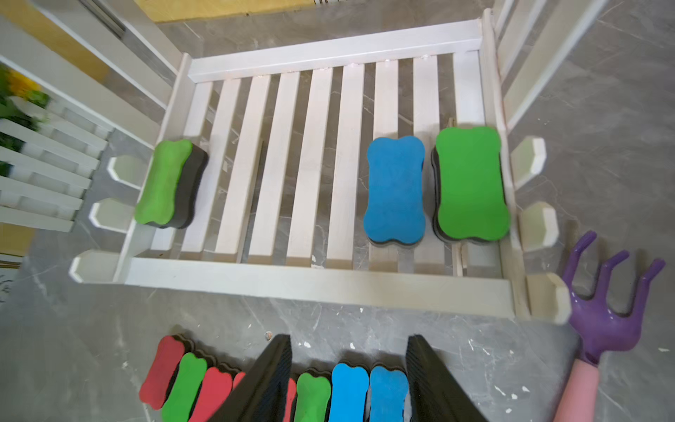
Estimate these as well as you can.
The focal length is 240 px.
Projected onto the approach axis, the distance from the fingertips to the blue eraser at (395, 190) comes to 8.5 centimetres.
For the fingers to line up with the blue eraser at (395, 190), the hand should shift 3.3 centimetres right.
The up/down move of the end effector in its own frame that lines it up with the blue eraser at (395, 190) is 3.0 centimetres up.
